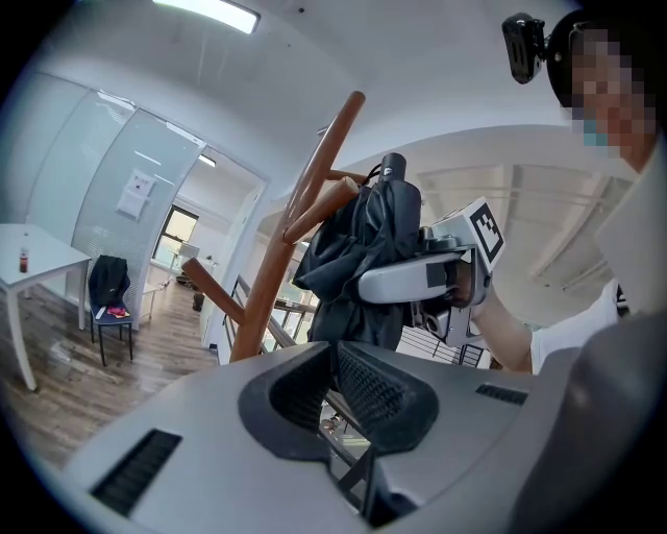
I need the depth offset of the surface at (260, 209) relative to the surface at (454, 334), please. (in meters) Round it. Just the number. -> 1.8
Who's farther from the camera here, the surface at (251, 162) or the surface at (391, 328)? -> surface at (251, 162)
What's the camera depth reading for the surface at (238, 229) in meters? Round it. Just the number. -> 2.0
